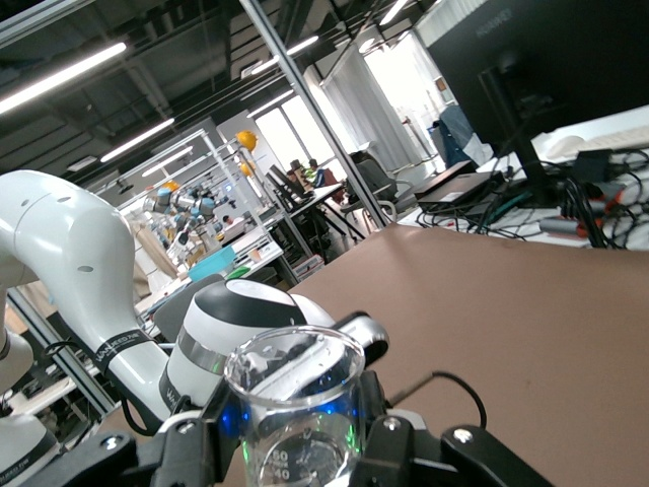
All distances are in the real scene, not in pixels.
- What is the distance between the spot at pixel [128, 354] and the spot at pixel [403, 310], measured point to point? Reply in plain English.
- The 3D distance between the spot at pixel [128, 354] and the spot at pixel [403, 310] comes to 53.1 cm.
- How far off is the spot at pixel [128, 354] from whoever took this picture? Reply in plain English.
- The camera is separated from the spot at pixel [128, 354] by 41.5 cm.
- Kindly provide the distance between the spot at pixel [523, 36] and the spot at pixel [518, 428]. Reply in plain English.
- The straight-line distance between the spot at pixel [523, 36] and the spot at pixel [518, 428] is 74.9 cm.
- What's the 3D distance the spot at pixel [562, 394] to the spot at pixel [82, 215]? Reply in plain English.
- Measured in 3D, the distance from the spot at pixel [562, 394] to the spot at pixel [82, 215] is 56.7 cm.
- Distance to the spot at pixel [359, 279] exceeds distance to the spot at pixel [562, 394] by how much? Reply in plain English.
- The camera's distance to the spot at pixel [359, 279] is greater than its distance to the spot at pixel [562, 394] by 68.2 cm.
